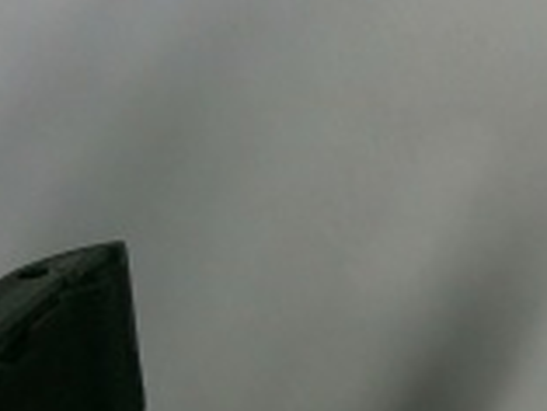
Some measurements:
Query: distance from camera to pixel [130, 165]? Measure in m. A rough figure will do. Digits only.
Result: 0.18
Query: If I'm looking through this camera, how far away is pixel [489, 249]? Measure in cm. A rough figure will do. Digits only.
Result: 17
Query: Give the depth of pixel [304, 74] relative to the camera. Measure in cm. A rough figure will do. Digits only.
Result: 17
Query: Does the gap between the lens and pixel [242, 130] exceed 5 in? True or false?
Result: true
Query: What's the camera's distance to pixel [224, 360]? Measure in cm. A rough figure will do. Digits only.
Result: 17
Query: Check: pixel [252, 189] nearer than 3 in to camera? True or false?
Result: false
